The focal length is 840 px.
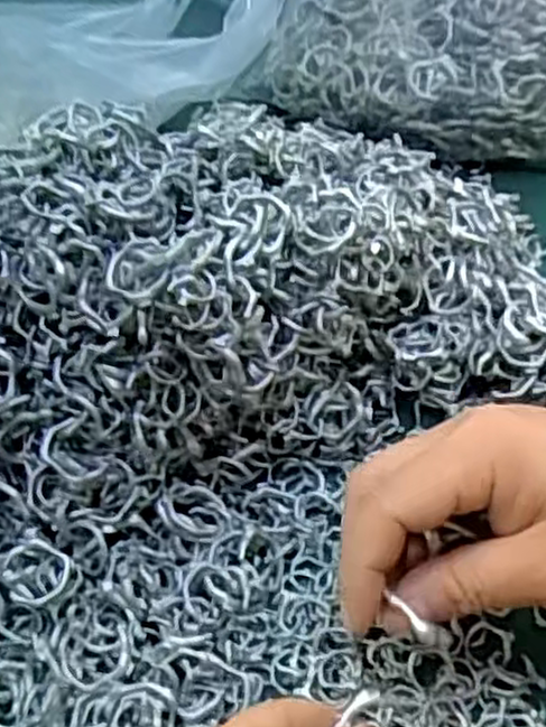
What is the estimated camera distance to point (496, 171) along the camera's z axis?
0.494 metres

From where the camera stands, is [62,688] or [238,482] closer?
[62,688]

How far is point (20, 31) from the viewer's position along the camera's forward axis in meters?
0.406

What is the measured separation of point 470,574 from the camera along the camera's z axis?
254mm

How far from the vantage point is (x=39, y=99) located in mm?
419

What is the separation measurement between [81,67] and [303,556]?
0.249 metres

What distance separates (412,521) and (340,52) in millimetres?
341

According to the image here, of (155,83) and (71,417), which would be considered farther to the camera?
(155,83)

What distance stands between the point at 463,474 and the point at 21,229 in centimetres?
19.7

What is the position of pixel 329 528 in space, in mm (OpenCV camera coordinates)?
(23, 69, 345)

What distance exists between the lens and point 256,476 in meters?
0.360

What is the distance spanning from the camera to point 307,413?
358 mm

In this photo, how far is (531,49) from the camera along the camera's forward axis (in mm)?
442

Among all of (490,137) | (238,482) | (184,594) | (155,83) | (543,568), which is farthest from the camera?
(490,137)

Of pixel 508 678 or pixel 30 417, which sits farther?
pixel 30 417

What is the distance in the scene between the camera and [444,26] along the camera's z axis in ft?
1.574

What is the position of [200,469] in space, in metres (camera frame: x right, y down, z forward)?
(-0.030, 0.045, 0.351)

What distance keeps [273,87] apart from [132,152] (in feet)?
0.690

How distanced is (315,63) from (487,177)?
4.78 inches

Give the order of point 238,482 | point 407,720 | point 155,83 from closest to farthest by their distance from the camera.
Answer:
point 407,720, point 238,482, point 155,83

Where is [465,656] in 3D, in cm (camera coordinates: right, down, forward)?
(7.2, 11.0, 30.7)

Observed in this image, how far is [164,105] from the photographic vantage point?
0.420 metres

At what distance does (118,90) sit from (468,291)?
192mm
